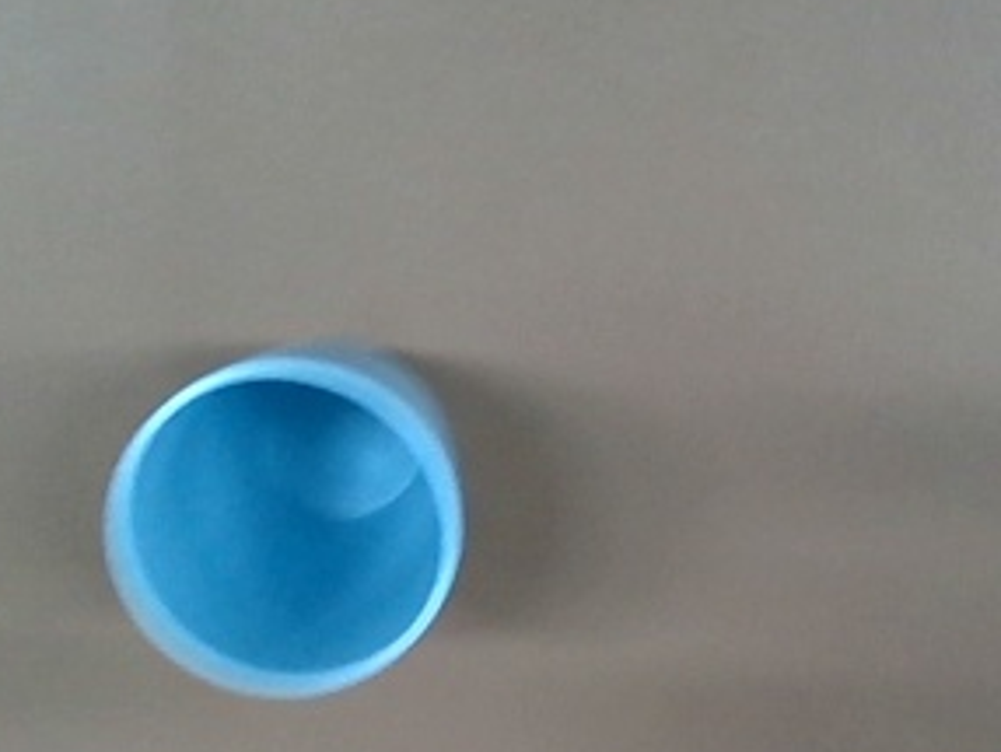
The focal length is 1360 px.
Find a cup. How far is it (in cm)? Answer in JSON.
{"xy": [281, 505], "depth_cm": 40.2}
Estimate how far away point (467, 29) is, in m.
0.374
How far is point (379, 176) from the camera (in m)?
0.385
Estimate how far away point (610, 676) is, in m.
0.435
